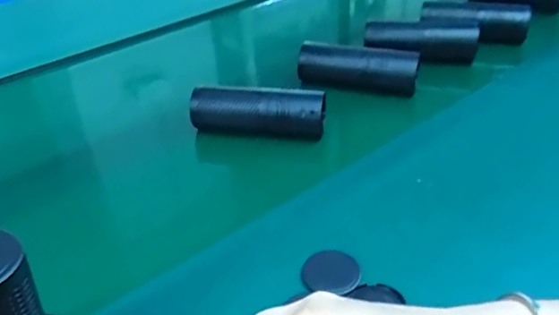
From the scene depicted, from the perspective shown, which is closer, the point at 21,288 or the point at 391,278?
the point at 21,288

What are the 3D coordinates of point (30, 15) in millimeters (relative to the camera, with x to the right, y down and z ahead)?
(-861, -490, 1889)

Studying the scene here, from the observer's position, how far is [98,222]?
231.0cm

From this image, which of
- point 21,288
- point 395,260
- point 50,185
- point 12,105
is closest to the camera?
point 21,288

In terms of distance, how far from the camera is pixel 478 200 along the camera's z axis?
977mm

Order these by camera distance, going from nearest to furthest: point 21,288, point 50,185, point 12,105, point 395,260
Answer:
point 21,288 < point 395,260 < point 12,105 < point 50,185

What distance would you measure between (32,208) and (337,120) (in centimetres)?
179.3

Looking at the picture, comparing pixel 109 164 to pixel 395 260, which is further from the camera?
pixel 109 164

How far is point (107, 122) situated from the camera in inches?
88.85

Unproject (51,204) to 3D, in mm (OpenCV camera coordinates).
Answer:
(-931, 192, 2237)

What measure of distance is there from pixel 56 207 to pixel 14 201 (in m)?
0.160

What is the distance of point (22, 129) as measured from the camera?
2.063 metres

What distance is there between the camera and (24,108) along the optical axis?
79.57 inches

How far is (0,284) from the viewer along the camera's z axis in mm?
292

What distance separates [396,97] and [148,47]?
170.0cm

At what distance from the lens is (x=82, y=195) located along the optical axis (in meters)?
2.266

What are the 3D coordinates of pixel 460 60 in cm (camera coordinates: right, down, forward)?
(28.0, -15.1, 85.0)

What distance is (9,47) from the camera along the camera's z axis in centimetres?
184.8

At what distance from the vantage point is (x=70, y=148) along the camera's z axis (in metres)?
2.184

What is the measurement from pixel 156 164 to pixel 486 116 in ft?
5.682

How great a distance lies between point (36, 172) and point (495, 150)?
1.820 meters

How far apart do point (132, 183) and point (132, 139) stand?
0.190 meters

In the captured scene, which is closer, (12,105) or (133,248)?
(12,105)
